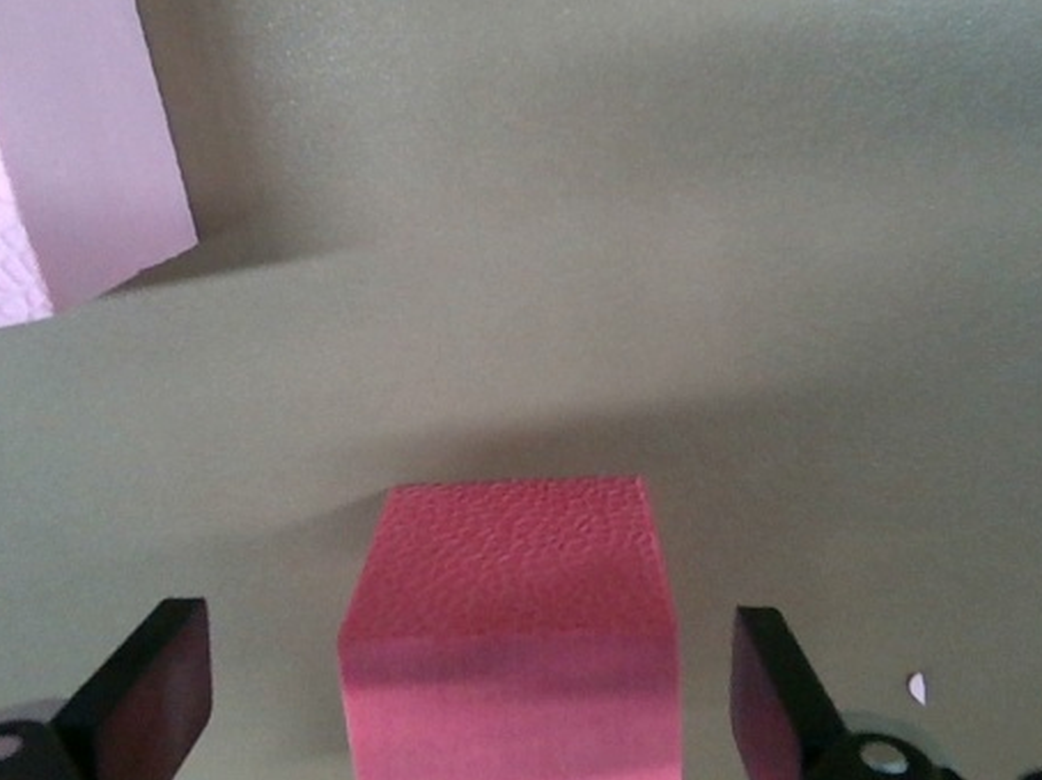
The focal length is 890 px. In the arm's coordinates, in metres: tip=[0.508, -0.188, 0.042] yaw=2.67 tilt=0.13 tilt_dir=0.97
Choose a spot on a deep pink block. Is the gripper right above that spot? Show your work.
Deep pink block: at (510, 641)
Where the gripper would land: (472, 651)
Offset right in the image ≈ 0.008 m
Offset up in the image ≈ 0.013 m
Image right, in the arm's axes = (cos(yaw), sin(yaw)) = (cos(2.67), sin(2.67)) = (-0.891, 0.454)
Image up, in the arm's axes = (-sin(yaw), cos(yaw)) = (-0.454, -0.891)
Move = offset right · image right + offset up · image up = 0.008 · (-0.891, 0.454) + 0.013 · (-0.454, -0.891) = (-0.013, -0.008) m
Target = tip + move = (0.508, -0.188) + (-0.013, -0.008) = (0.495, -0.196) m
Distance to move = √((-0.013)² + (-0.008)²) = 0.015 m
Lined up (within 0.02 m)? 0.015 < 0.02, so yes
